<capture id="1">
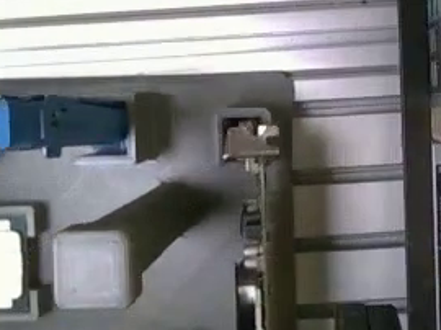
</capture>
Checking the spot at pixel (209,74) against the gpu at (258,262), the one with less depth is the gpu at (258,262).
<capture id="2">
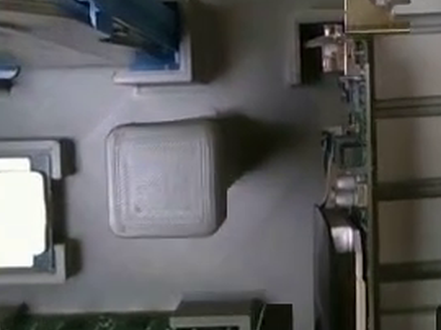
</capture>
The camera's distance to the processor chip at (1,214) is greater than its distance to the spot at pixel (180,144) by 0.139 m.
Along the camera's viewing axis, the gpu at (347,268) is 0.226 m out.
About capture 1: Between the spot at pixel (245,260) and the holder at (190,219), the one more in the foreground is the spot at pixel (245,260).
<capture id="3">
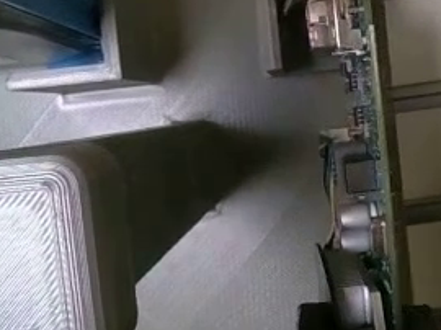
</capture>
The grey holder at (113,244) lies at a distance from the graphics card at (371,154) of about 0.078 m.
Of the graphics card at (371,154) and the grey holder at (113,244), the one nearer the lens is the grey holder.
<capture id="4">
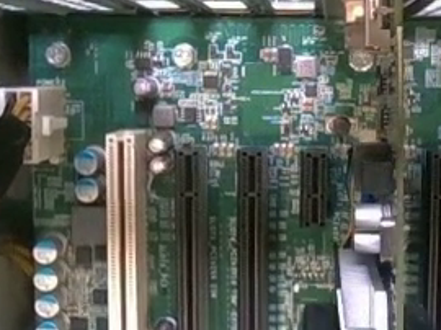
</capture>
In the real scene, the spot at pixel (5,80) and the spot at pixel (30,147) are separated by 0.034 m, point to point.
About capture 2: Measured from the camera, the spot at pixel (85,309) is 0.318 m away.
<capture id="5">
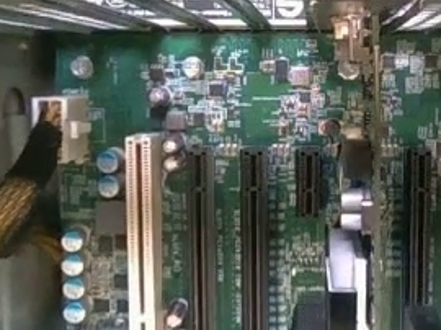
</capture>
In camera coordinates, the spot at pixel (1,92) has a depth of 0.228 m.
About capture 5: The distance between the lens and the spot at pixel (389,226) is 0.240 m.
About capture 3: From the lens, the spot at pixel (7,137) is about 0.230 m away.
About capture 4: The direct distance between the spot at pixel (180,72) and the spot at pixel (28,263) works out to 0.083 m.
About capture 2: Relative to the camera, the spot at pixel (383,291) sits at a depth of 0.307 m.
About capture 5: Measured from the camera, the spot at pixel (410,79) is 0.232 m away.
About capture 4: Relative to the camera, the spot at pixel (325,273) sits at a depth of 0.218 m.
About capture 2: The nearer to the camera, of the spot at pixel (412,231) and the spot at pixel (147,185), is the spot at pixel (147,185).
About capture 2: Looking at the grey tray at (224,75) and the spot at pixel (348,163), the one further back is the grey tray at (224,75).
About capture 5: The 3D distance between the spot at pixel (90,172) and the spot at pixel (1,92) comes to 0.045 m.
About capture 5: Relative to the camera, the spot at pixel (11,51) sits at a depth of 0.233 m.
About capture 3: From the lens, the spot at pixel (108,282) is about 0.087 m away.
